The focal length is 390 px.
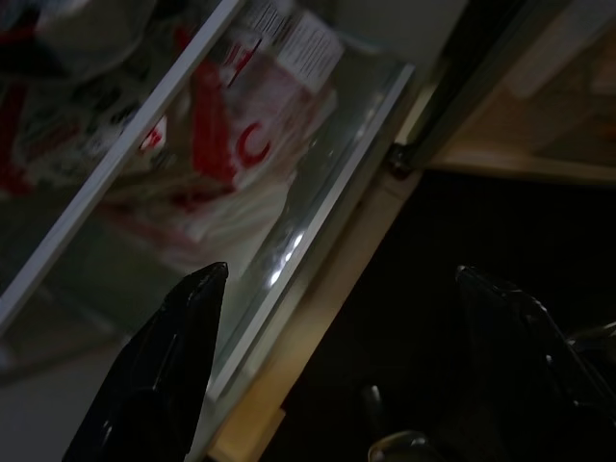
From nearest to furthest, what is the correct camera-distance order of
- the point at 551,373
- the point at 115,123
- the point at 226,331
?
1. the point at 551,373
2. the point at 115,123
3. the point at 226,331

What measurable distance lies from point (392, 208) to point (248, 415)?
41.6cm

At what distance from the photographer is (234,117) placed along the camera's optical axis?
1.009 ft

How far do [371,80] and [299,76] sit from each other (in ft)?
0.47

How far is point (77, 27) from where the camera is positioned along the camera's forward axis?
0.15m

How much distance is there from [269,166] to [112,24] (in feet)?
0.62

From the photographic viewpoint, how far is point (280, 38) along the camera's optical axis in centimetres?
31.7

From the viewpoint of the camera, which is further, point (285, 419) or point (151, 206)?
point (285, 419)

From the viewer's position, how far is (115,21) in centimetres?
15.8

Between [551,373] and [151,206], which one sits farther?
[151,206]

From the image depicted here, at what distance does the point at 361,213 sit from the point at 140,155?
509 mm

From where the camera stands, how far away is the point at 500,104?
436mm

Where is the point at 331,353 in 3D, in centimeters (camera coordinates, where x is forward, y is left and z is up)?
(64.5, -3.4, -20.8)

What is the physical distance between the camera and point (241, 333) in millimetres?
380

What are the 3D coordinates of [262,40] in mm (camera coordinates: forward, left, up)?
(312, 39, 147)

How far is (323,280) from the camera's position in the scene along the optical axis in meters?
0.67

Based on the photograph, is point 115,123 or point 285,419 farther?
point 285,419

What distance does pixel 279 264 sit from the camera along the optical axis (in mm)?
396

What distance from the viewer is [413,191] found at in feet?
2.31

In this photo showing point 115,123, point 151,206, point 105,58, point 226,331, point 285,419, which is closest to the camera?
point 105,58

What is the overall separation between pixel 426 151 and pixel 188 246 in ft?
1.37

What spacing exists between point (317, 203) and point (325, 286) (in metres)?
0.28

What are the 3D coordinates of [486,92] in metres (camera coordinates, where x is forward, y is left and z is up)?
(0.432, -0.193, 0.147)
